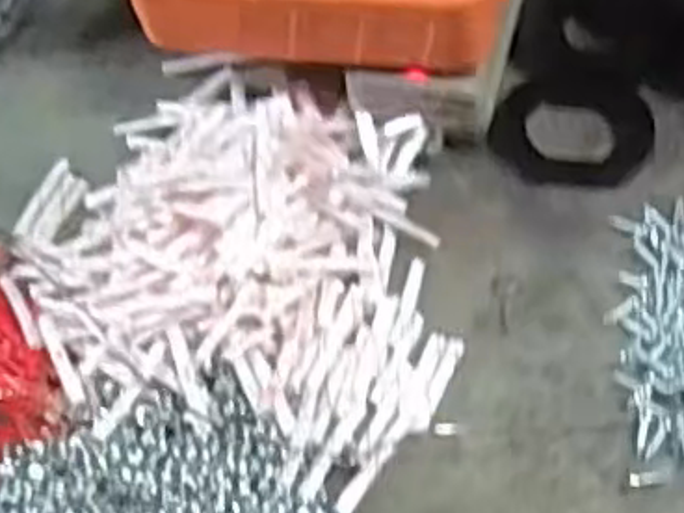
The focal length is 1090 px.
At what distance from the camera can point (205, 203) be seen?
37.2 cm

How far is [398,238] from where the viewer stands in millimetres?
384

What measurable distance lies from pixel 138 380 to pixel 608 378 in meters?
0.150

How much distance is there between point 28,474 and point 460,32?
0.198 m

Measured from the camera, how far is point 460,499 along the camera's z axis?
1.082 ft

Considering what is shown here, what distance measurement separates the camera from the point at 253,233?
36.9cm

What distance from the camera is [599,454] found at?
1.097 feet

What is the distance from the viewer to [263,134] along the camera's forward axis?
0.381 m

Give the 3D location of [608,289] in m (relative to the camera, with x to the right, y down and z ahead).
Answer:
(0.091, 0.011, 0.367)

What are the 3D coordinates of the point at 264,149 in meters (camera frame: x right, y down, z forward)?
(-0.025, -0.035, 0.379)

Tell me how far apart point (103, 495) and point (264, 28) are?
0.164 m

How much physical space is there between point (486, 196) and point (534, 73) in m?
0.062

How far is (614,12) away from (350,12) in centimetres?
11.8

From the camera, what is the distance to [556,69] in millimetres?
424

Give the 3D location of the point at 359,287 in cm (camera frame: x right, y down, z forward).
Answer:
(0.6, 1.1, 37.2)

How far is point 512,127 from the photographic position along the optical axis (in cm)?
41.3

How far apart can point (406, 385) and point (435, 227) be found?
6.4cm

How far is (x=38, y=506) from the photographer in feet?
1.102
